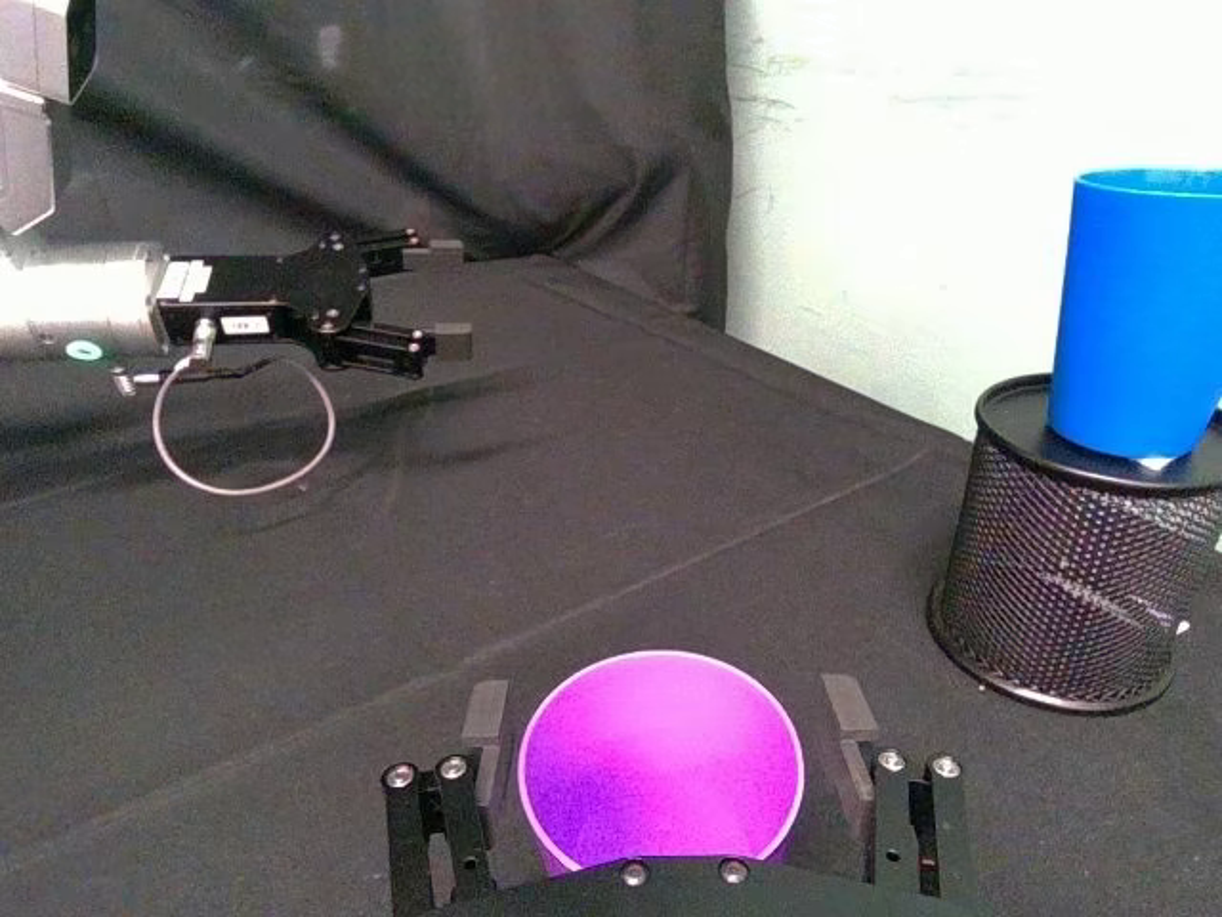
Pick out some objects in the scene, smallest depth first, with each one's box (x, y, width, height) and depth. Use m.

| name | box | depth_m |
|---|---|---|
| blue plastic cup | [1048, 168, 174, 292] | 0.225 |
| black mesh basket | [930, 376, 292, 337] | 0.248 |

